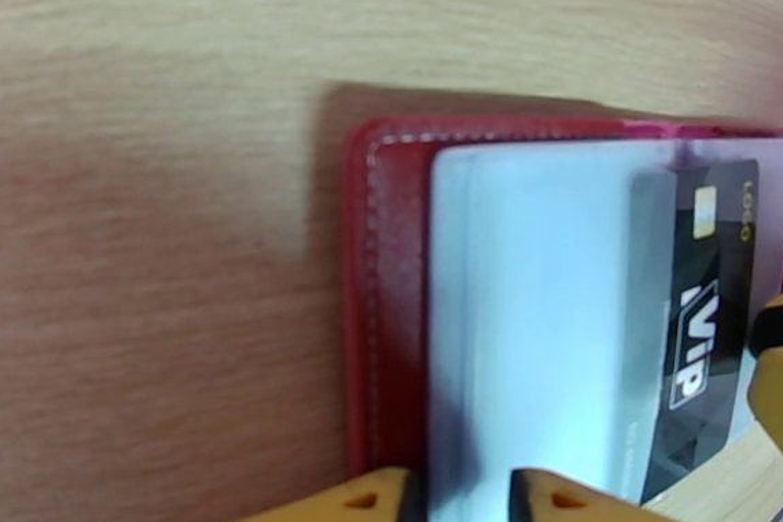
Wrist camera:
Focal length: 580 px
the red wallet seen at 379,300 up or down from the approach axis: Up.
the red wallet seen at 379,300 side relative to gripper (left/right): Left.
